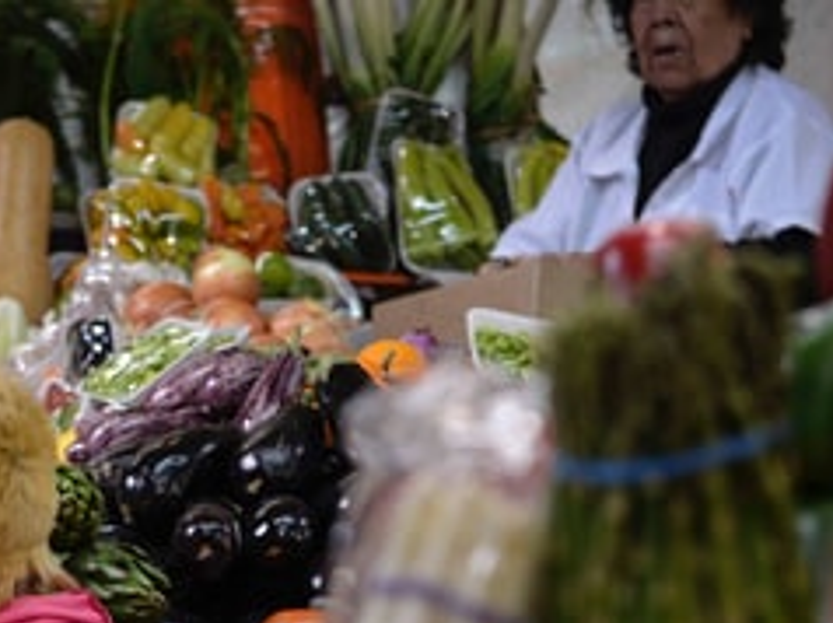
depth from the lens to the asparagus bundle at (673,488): approx. 1.88m
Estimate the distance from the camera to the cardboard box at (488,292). approx. 4.95m
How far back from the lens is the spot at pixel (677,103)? approx. 5.42m
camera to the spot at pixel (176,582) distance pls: approx. 4.86m
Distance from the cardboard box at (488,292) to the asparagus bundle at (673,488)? approx. 3.11m
